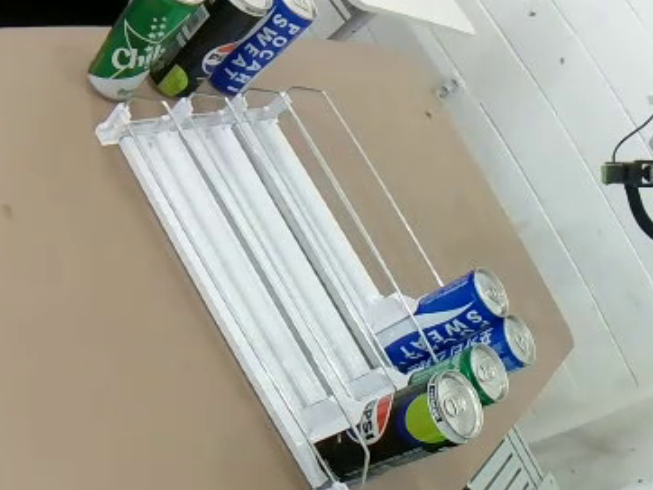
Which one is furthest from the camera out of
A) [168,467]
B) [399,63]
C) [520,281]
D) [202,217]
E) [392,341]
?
[399,63]

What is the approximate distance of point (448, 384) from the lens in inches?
17.87

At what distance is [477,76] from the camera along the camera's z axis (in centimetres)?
201.9

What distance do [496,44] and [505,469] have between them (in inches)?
55.94

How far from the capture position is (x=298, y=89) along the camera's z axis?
0.798m

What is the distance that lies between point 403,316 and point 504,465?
0.480 metres

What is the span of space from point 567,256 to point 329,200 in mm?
1470

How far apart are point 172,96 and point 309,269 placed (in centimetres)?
22.0

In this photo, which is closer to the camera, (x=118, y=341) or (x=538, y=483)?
(x=118, y=341)

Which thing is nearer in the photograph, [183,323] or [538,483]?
[183,323]

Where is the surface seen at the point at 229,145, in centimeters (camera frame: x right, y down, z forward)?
(-9.6, -10.1, 64.5)

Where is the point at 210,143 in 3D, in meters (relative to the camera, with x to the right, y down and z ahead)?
(-0.112, -0.100, 0.624)

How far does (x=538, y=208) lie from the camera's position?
200.9cm

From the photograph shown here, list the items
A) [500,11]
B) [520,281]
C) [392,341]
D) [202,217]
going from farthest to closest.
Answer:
[500,11], [520,281], [392,341], [202,217]

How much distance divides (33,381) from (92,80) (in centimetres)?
28.8

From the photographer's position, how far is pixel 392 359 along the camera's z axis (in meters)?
0.638

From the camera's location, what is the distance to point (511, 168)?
2032 millimetres

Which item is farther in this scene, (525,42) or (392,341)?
(525,42)

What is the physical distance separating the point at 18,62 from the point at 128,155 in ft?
0.434

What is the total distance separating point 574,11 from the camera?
178.4cm

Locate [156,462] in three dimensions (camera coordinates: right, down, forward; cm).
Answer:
(-12.1, 14.9, 42.8)

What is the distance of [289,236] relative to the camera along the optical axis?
2.087 ft

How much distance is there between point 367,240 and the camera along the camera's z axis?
736 mm
